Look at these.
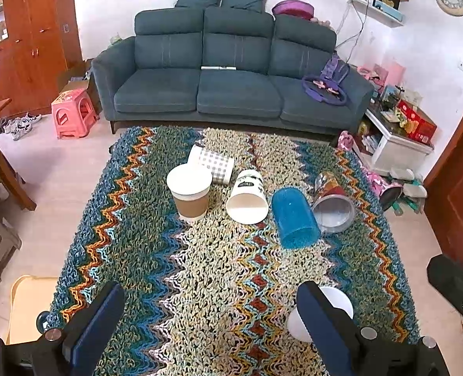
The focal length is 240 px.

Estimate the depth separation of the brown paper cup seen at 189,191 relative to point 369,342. The front-to-back separation from point 369,342 back to the brown paper cup seen at 189,191 is 29.9 cm.
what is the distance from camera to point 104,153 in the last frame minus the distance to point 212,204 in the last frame Point 104,153 in the last frame is more remote from the camera than point 212,204 in the last frame by 108.3 cm.
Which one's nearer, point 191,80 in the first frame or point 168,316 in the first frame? Looking at point 191,80 in the first frame and point 168,316 in the first frame, the camera sits closer to point 168,316 in the first frame.
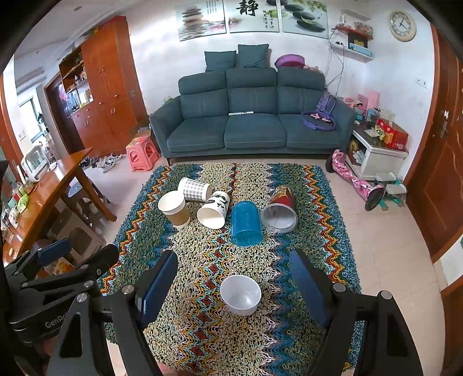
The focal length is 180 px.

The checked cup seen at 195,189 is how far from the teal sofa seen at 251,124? The teal sofa seen at 251,124 and the checked cup seen at 195,189 sit about 141.0 cm from each other.
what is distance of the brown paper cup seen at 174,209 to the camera Seen from the camera, the brown paper cup seen at 174,209 lies at a depth of 41.2 cm.
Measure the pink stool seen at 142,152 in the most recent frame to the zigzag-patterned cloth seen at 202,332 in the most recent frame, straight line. Between the pink stool seen at 142,152 in the most recent frame and the zigzag-patterned cloth seen at 202,332 in the most recent frame, the distance is 198.6 cm.
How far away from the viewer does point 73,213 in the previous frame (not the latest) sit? Looking through the camera, point 73,213 in the previous frame (not the latest) is about 115.9 cm away.
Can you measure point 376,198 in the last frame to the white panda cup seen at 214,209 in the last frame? The vector from point 376,198 in the last frame to the white panda cup seen at 214,209 in the last frame has a length of 145.3 cm.
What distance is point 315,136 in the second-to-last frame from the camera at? Point 315,136 in the second-to-last frame has a depth from the camera of 179.4 cm.
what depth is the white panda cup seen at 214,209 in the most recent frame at The white panda cup seen at 214,209 in the most recent frame sits 41.8 cm from the camera.
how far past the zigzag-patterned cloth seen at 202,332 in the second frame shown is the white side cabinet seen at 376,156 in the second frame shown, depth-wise The front-to-back separation from the zigzag-patterned cloth seen at 202,332 in the second frame shown back to the white side cabinet seen at 376,156 in the second frame shown is 93.7 cm.
